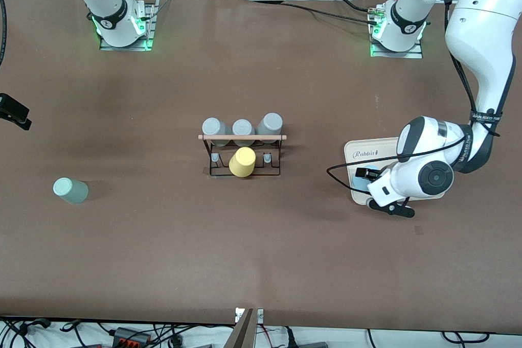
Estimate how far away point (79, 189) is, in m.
1.056
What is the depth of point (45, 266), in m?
1.010
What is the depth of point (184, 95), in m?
1.205
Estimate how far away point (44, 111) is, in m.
1.185
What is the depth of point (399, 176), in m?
0.731
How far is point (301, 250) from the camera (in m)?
1.030
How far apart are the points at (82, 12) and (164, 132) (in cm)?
61.2
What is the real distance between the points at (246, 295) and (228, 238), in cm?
17.5
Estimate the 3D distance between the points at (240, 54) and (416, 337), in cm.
108.3
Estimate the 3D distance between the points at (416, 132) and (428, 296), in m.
0.562
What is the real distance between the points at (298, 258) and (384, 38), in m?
0.861
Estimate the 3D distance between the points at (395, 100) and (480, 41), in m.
0.588
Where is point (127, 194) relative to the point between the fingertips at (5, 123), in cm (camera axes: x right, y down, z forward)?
9.0, 18.3, 40.6
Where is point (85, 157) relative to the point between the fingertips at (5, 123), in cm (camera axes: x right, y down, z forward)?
-6.8, 5.9, 44.9
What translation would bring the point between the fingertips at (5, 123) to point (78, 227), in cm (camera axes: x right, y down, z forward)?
-4.9, 28.2, 37.2
